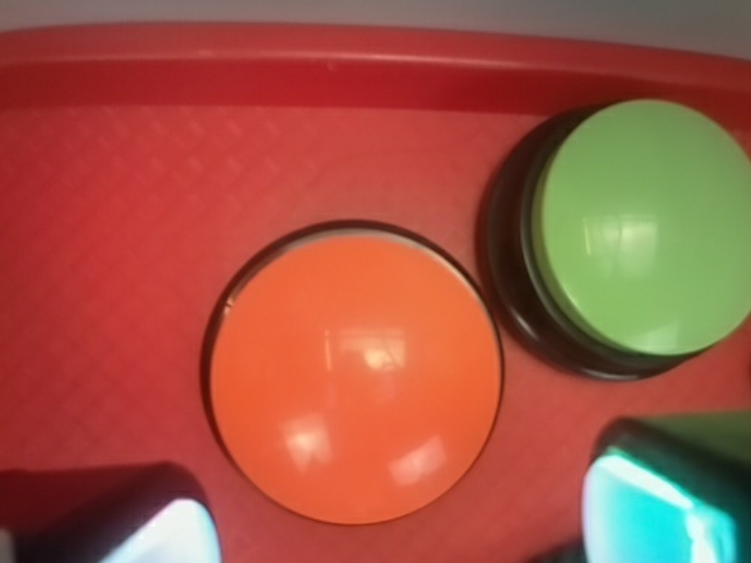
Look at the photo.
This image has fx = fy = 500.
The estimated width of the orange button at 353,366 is 70 mm.
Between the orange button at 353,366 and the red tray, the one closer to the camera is the orange button.
